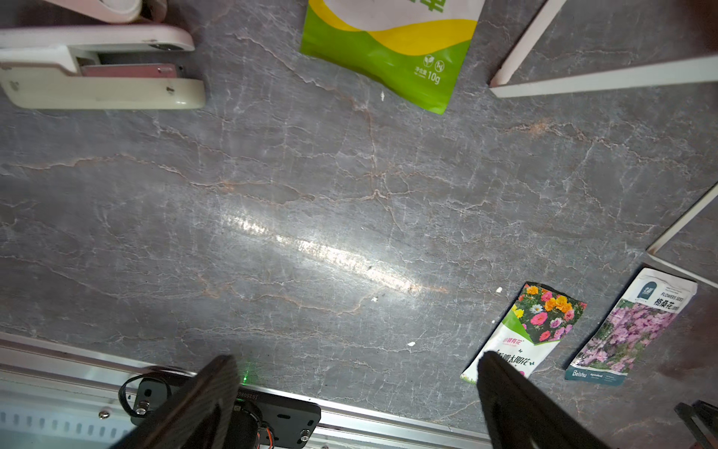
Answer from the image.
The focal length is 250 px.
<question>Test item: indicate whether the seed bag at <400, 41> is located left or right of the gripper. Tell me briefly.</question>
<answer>To reach the seed bag at <400, 41>, the hand has to go right.</answer>
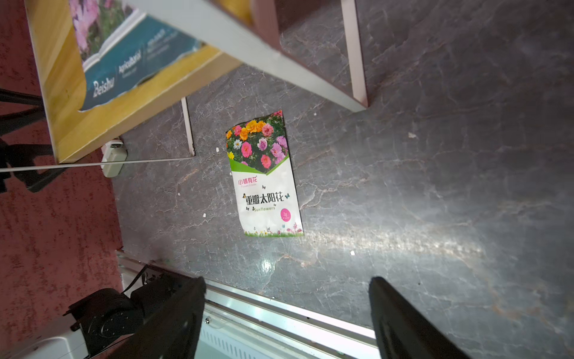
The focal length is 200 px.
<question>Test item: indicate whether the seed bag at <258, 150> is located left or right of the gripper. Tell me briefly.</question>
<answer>To reach the seed bag at <258, 150>, the hand has to go left.</answer>
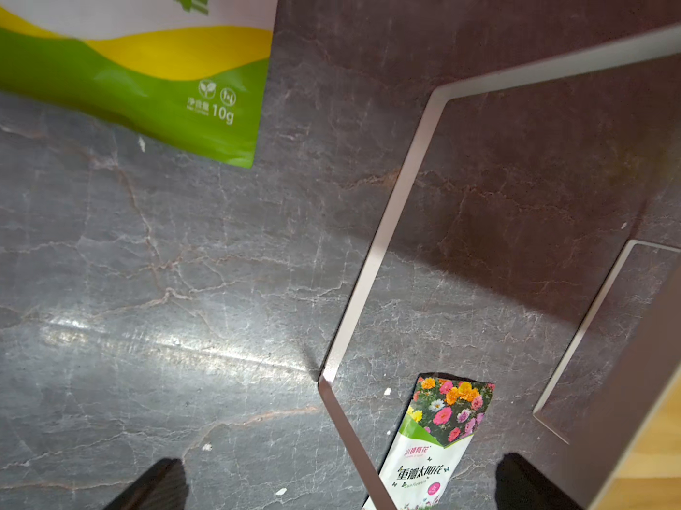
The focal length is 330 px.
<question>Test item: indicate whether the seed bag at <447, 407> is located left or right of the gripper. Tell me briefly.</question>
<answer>To reach the seed bag at <447, 407>, the hand has to go right.</answer>
